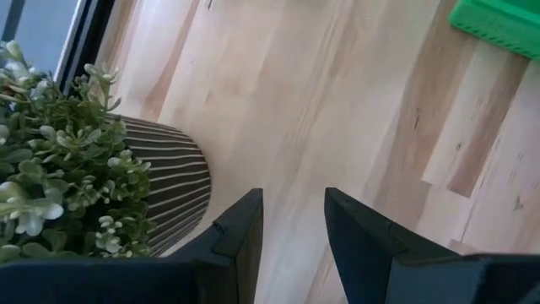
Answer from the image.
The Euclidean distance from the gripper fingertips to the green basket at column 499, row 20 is 8 inches.
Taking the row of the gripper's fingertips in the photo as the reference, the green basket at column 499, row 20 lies above it.
